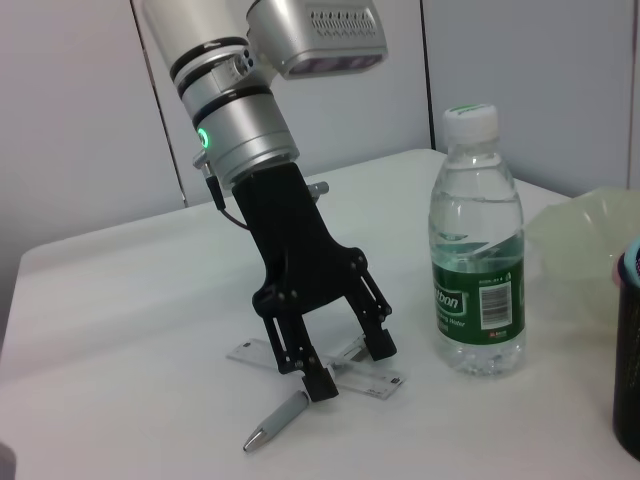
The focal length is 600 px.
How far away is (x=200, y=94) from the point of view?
1.184ft

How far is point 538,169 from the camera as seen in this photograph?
74.3cm

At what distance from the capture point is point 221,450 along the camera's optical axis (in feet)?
1.260

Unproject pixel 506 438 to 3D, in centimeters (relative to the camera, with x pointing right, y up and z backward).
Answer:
(10.5, -11.6, -35.8)

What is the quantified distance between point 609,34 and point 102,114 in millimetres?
593

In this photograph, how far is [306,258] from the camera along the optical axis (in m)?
0.363

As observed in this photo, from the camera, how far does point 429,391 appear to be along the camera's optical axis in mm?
407

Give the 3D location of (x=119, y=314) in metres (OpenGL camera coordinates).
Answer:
(-0.197, -0.070, -0.579)

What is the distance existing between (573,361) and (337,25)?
0.269m

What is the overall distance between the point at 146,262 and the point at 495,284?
43.8 centimetres

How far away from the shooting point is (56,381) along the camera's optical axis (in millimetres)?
488

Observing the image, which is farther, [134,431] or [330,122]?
[330,122]

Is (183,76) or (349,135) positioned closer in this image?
(183,76)

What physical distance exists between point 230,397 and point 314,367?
3.82 inches

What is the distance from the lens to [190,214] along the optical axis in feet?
2.699

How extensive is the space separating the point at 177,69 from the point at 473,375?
10.83 inches

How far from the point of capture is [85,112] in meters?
0.775

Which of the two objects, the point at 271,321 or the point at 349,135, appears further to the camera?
the point at 349,135

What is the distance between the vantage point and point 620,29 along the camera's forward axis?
0.572 meters

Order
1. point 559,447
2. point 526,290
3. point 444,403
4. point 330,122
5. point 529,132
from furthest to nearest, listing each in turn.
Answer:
point 330,122
point 529,132
point 526,290
point 444,403
point 559,447

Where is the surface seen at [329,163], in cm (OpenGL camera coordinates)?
(0.4, 12.0, -92.8)

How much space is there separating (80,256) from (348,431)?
0.481 meters

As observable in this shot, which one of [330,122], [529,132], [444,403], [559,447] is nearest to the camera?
[559,447]
